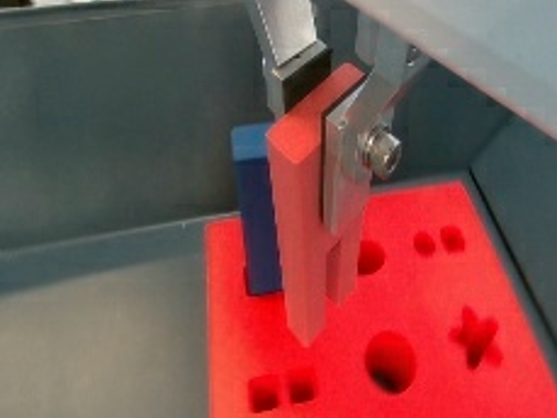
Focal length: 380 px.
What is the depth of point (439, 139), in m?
0.395
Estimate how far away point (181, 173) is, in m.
0.353
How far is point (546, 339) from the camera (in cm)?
32.9
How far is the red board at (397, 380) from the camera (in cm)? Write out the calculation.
Real size ≈ 23.1 cm
Edges: (211, 384), (551, 377)
Size in pixels = sqrt((551 - 211)^2 + (384 - 377)^2) = 340 px
Depth = focal length * real size / size in pixels = 380 * 23.1 / 340 = 25.8 cm
